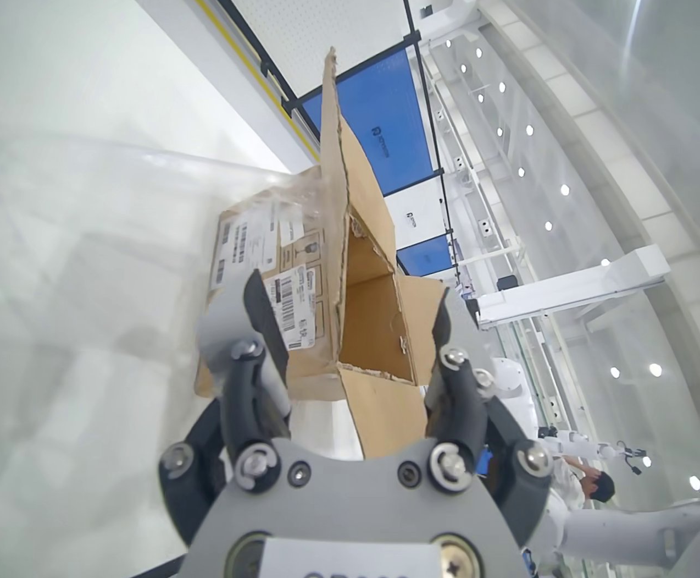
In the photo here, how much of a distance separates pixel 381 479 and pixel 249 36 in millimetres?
2586

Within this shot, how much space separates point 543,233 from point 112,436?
7.493 metres

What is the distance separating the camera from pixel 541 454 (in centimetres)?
6.7

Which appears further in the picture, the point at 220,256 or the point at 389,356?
the point at 389,356

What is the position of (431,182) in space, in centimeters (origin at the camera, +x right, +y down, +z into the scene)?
(99.8, -130.5, 317.2)

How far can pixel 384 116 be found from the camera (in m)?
2.374

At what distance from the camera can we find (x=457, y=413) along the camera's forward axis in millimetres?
71

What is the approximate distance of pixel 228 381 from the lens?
7.9 centimetres

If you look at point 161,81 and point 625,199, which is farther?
point 625,199

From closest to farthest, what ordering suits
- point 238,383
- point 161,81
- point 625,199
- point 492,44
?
point 238,383 < point 161,81 < point 625,199 < point 492,44

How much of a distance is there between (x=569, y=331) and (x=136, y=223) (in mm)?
7623

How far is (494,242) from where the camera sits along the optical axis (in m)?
6.314

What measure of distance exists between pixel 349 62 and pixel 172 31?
4.123 ft

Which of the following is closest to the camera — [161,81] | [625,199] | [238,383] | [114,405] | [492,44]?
[238,383]

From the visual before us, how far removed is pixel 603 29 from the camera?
3.276 metres

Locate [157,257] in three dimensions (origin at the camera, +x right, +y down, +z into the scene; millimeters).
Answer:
(-195, -32, 264)

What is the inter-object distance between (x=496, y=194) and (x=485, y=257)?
1710 mm

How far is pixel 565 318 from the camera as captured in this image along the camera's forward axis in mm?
5814

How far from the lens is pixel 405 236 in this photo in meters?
4.127

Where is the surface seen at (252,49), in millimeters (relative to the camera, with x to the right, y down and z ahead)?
(-748, -1820, 1912)

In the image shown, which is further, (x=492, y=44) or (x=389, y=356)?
(x=492, y=44)

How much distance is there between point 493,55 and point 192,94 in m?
7.980

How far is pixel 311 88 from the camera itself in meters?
2.113
